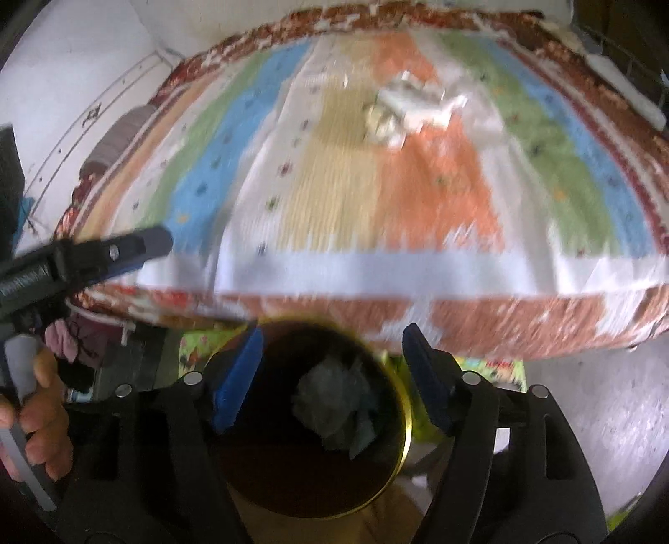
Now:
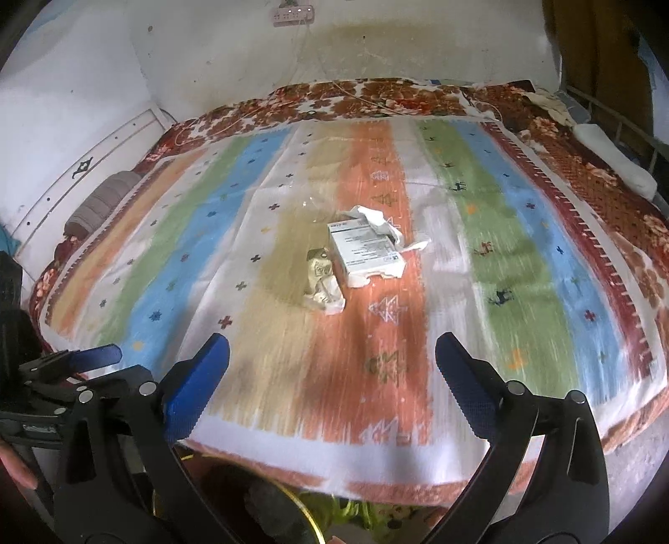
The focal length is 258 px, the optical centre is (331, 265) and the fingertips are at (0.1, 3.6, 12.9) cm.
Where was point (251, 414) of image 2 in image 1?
[327, 235]
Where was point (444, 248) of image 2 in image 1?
[480, 112]
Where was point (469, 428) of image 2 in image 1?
[538, 246]
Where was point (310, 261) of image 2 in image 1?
[366, 111]
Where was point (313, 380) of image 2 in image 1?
[388, 196]
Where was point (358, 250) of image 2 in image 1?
[409, 101]
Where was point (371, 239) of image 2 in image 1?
[418, 96]
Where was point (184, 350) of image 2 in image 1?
[240, 204]
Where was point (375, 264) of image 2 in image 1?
[425, 111]
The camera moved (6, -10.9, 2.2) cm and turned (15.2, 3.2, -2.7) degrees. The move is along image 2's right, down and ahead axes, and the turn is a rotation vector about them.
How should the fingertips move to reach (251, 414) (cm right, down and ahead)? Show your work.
Match in image 1: (327, 235)
Lens distortion: too large to triangulate
Estimated depth ≈ 21.4 cm
Right of the camera ≈ -7.9 cm
Down from the camera ≈ 14.6 cm
Offset = (right, down, depth) − fingertips = (-7.9, 14.6, 21.4) − (0.1, 3.6, 12.9) = (-8.0, 11.0, 8.5) cm
Is that point where the fingertips would close? no
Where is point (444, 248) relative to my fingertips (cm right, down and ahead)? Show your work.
Match in image 1: (480, 112)
Lens distortion: too large to triangulate
Estimated depth ≈ 32.5 cm
Right of the camera ≈ 15.2 cm
Down from the camera ≈ -2.2 cm
Offset = (right, down, depth) − fingertips = (15.2, -2.2, 32.5) − (0.1, 3.6, 12.9) = (15.1, -5.8, 19.6) cm
Is that point where the fingertips would close? no
